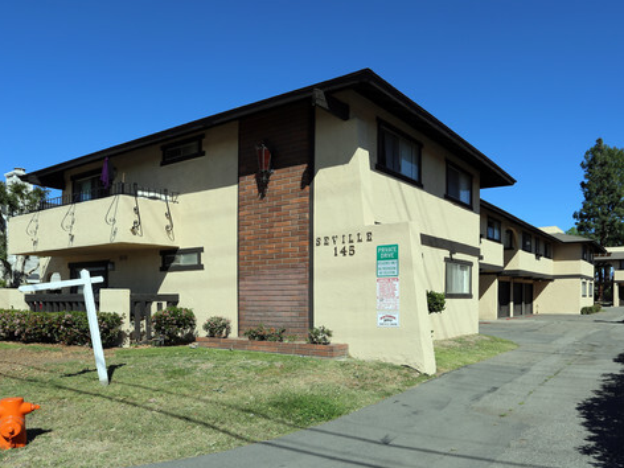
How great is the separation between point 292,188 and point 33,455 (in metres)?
8.39

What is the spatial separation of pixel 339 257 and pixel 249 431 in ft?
18.6

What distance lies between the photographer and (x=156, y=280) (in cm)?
1657

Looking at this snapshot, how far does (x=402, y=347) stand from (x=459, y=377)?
1303 mm

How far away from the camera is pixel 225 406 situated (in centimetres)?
757

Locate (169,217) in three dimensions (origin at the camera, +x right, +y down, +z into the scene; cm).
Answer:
(-434, -51, 1572)

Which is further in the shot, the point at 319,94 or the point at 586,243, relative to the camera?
the point at 586,243

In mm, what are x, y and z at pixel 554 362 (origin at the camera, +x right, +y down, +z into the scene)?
(5985, 3181, 11900)

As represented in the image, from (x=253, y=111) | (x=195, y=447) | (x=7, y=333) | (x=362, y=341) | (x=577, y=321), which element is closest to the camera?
(x=195, y=447)

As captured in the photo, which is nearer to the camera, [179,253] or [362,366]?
[362,366]

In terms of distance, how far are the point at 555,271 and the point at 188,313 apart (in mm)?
32242

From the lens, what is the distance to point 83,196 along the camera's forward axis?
19806mm

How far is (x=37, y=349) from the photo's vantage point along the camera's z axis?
13.1 meters

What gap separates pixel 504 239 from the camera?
2768 centimetres

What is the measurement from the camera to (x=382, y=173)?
12.8 metres

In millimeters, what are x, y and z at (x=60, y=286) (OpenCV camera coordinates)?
(-4453, 929, 9232)

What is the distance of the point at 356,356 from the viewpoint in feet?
36.5

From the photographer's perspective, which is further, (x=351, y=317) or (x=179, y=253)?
(x=179, y=253)

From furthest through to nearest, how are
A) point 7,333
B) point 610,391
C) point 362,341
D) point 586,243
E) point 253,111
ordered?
point 586,243 → point 7,333 → point 253,111 → point 362,341 → point 610,391

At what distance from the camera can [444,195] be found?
16544 mm

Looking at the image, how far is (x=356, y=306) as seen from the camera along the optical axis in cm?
1126

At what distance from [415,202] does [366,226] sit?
152 inches

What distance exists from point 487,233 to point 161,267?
15609 mm
